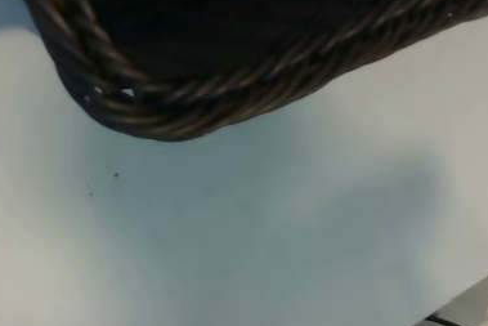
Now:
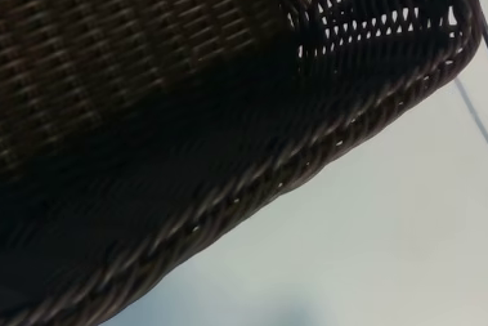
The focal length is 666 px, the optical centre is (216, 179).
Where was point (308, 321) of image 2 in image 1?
[424, 185]
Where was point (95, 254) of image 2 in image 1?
[264, 44]
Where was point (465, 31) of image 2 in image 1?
out of view
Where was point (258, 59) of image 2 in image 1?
out of view
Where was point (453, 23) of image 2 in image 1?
out of view
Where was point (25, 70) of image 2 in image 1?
out of view
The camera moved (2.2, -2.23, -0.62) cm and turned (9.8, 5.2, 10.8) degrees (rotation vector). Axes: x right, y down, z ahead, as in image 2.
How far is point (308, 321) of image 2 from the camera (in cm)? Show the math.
In image 1: (424, 185)
Lens distortion: small
Corrected for the turn = (424, 185) rotated by (-9.8, -5.2, -10.8) degrees = (370, 265)
Parallax in x = 370 - 308 = 62 px
Pixels from centre = 370 - 216 = 154 px
Depth = (focal length · move right - pixels from centre · move ahead) / parallax = (666 · 2.2 - 154 · (-0.62)) / 62 = (1465.2 - (-95.48)) / 62 = 1560.68 / 62 = 25.2 cm
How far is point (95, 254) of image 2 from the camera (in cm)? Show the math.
In image 1: (264, 44)
Lens distortion: small
Corrected for the turn = (264, 44) rotated by (-9.8, -5.2, -10.8) degrees = (188, 158)
Parallax in y = 158 - 254 = -96 px
Pixels from centre = 158 - 179 = -21 px
Depth = (focal length · move down - pixels from centre · move ahead) / parallax = (666 · (-2.23) - (-21) · (-0.62)) / (-96) = (-1485.18 - 13.02) / (-96) = -1498.2 / (-96) = 15.6 cm
